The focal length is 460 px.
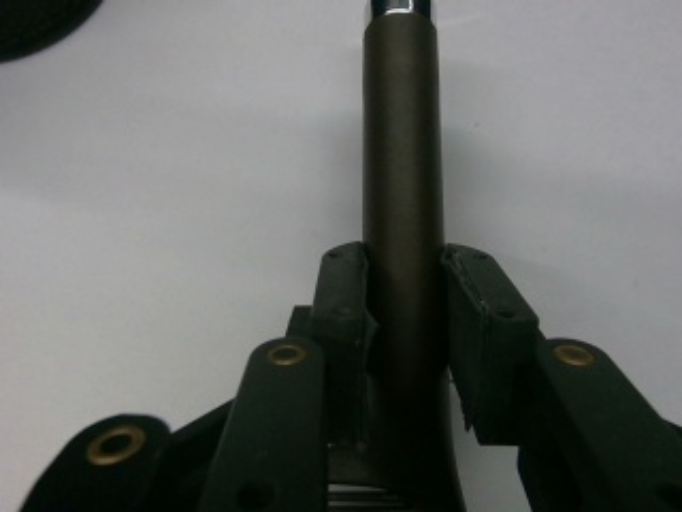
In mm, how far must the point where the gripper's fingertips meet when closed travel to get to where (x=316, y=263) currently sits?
31

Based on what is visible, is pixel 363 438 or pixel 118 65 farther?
pixel 118 65

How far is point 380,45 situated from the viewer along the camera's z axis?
87 mm

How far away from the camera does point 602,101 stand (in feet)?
0.472

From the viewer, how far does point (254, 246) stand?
137mm

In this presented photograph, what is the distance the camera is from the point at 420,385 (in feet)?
0.263

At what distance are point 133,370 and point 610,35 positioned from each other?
0.183 m

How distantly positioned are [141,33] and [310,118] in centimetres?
7.3

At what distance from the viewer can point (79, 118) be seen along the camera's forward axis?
15.8cm

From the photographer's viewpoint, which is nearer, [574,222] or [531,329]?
[531,329]

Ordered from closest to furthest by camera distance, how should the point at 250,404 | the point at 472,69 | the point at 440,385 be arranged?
the point at 250,404 → the point at 440,385 → the point at 472,69

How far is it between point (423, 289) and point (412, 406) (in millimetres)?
20

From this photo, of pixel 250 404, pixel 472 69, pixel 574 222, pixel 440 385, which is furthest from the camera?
pixel 472 69

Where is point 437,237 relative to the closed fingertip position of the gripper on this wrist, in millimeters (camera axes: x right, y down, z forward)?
(3, -10, -26)

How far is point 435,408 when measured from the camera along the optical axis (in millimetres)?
80

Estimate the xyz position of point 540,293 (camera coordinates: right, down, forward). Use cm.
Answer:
(5.5, 1.0, 12.5)

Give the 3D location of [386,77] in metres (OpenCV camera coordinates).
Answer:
(0.009, -0.033, 0.086)

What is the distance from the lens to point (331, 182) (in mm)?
142

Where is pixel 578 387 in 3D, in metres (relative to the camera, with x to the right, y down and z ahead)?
(0.032, 0.018, 0.061)

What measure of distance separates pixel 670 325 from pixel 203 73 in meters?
0.163

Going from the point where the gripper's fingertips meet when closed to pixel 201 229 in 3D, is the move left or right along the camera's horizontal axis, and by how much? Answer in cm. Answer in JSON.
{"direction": "left", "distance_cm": 5.6}

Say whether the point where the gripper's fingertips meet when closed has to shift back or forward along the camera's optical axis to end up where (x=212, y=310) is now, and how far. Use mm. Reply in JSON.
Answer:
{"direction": "forward", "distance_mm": 20}

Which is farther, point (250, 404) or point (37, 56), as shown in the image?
point (37, 56)

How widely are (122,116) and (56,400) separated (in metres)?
0.090

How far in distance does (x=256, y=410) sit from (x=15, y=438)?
0.104 metres

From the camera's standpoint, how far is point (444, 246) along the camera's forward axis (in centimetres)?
8.9

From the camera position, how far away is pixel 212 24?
0.548 feet
